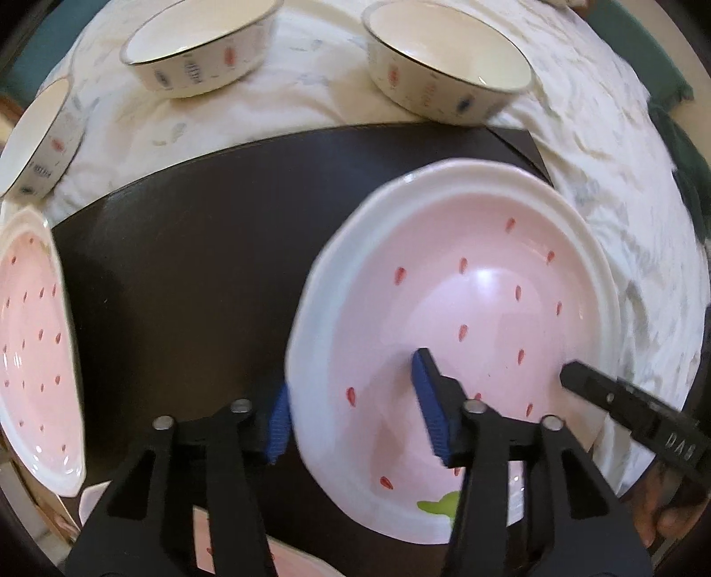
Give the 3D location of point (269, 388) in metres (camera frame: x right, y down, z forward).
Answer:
(-0.031, 0.036, 0.088)

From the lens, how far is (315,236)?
128mm

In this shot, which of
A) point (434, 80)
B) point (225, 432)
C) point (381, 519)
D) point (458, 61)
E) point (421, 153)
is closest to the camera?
point (225, 432)

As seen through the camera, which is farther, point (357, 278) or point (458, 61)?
point (458, 61)

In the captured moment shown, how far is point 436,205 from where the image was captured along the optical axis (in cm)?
11.4

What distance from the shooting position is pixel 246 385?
11.5 centimetres

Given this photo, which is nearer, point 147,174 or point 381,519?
point 381,519

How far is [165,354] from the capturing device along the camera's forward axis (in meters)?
0.11

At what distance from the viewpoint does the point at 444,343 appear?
12.7 cm

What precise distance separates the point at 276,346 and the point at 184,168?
11.1 cm

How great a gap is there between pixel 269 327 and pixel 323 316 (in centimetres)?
3.6

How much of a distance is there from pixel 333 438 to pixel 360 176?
0.12 m

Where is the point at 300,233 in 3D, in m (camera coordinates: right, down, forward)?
(-0.027, -0.025, 0.127)

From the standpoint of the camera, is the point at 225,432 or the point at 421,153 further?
the point at 421,153

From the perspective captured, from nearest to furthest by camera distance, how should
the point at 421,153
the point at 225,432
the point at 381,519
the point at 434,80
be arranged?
1. the point at 225,432
2. the point at 381,519
3. the point at 434,80
4. the point at 421,153

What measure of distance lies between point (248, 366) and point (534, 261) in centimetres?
16.3

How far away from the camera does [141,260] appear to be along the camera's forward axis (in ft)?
0.37

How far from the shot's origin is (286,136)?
13.3 cm

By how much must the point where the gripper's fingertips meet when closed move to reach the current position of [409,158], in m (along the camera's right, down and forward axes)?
(0.029, -0.106, 0.011)

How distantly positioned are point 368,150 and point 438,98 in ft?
0.17

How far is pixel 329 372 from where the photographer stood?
100 millimetres

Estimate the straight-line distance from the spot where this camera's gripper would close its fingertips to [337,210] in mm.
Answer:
72

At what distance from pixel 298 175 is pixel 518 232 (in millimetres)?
122

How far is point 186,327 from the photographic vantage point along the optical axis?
113 millimetres

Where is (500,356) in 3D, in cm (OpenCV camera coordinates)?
(7.7, 3.8, 12.9)

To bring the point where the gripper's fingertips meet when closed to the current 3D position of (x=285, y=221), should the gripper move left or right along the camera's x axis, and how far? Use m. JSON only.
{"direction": "left", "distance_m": 0.035}

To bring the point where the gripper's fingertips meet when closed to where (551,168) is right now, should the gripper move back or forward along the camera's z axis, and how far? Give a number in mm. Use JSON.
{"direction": "forward", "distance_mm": 29}
